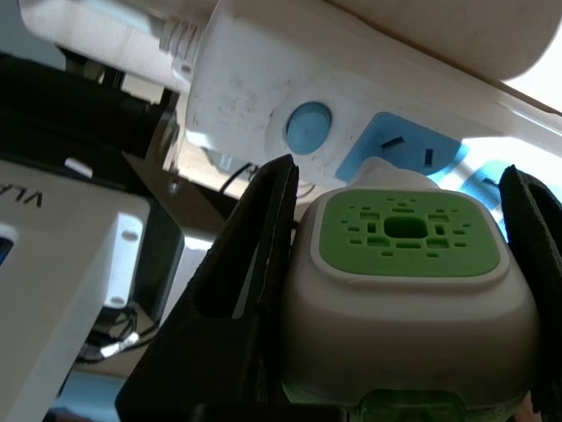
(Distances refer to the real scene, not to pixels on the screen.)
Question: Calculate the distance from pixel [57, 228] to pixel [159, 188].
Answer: Somewhere around 2.9 in.

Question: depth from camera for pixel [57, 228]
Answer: The camera is 13.3 in from pixel [57, 228].

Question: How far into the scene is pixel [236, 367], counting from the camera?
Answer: Approximately 2.7 in.

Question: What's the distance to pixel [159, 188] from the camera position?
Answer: Around 15.0 in.

